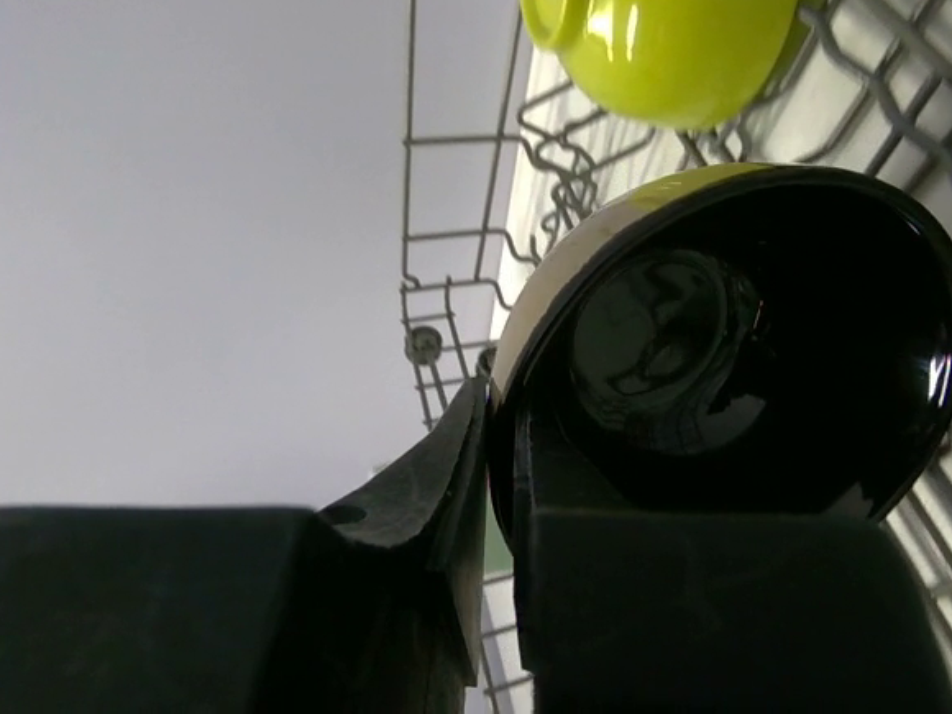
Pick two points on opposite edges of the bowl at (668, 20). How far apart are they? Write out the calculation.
Physical size ≈ 8.7 cm
Edges: (527, 27), (790, 27)
Size in the image = 790 - 527 = 263 px
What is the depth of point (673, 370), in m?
0.18
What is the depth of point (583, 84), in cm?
23.4
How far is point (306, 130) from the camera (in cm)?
45.1
